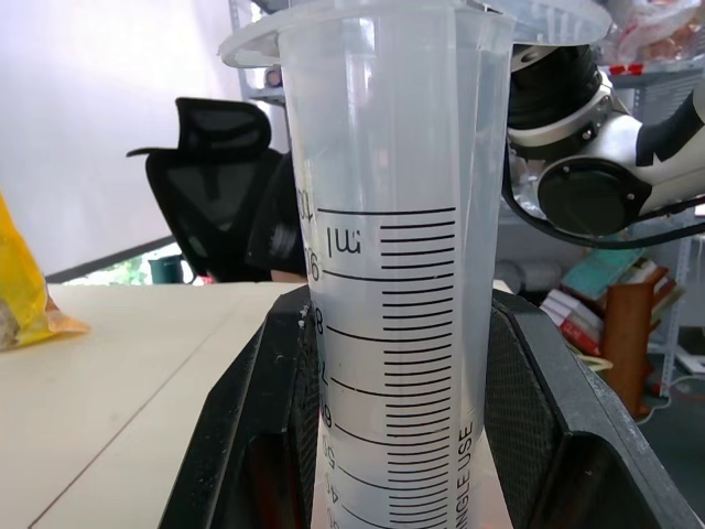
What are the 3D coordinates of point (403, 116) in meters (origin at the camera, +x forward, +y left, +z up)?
(0.064, -0.007, 0.023)

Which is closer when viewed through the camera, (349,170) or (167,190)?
(349,170)

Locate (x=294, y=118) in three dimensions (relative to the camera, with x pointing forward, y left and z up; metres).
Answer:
(0.074, 0.010, 0.026)

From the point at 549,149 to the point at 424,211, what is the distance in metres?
0.25

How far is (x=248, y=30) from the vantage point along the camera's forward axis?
7.4 centimetres

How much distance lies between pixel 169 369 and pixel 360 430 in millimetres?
407

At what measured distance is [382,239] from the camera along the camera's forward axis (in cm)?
6.9

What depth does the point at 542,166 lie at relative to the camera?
0.29 m

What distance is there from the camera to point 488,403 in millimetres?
86

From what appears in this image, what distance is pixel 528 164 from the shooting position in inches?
11.64

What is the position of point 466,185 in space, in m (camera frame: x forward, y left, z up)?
(0.068, -0.018, 0.013)

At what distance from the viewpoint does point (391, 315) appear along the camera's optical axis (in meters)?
0.07

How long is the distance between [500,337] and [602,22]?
0.06 metres

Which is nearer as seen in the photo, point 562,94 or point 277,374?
point 277,374

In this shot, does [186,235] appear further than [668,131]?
Yes

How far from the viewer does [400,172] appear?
66 millimetres

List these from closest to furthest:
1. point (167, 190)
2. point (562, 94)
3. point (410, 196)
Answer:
point (410, 196) → point (562, 94) → point (167, 190)

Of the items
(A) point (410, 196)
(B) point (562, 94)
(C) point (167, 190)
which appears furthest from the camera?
(C) point (167, 190)

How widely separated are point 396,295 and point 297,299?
25 mm

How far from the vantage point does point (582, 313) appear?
125.3 cm

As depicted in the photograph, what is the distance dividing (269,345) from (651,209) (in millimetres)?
288

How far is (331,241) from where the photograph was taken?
0.241 feet

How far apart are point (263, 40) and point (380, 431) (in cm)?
7.3
